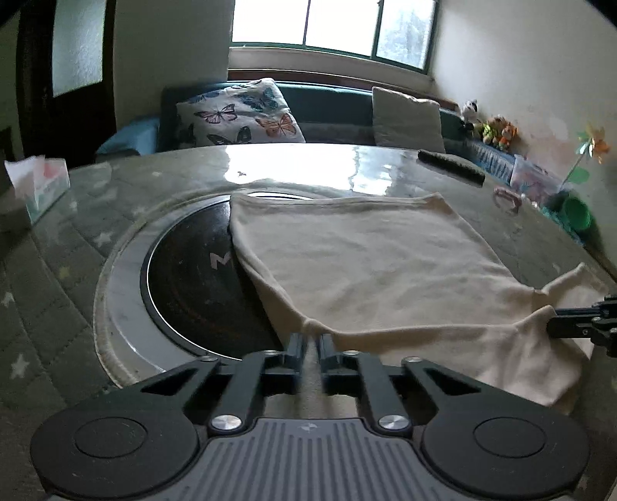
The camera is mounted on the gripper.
In this image, the depth of the spot at <371, 400> is roughly 7 cm.
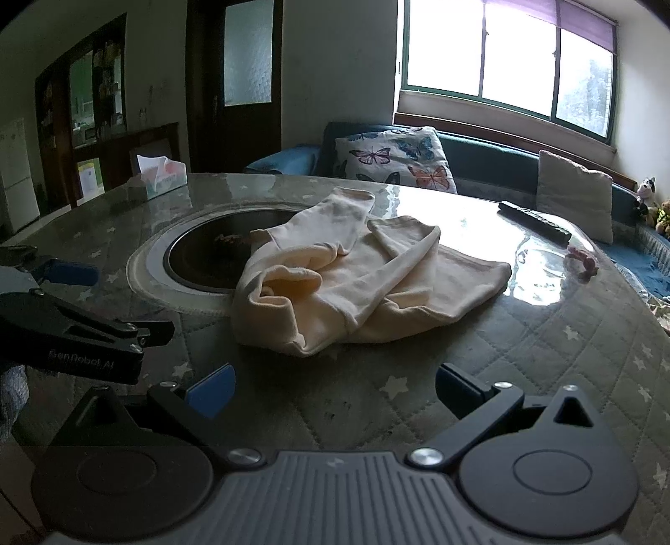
In this image, the depth of the spot at <156, 82> is roughly 187 cm.
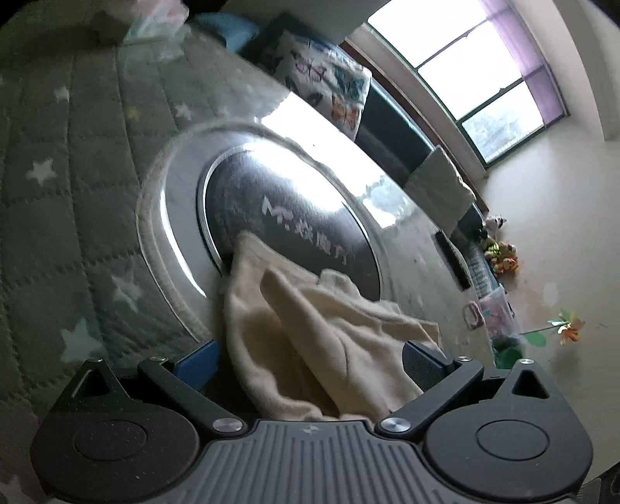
In this image, the depth of the spot at <140, 184> is roughly 17 cm.
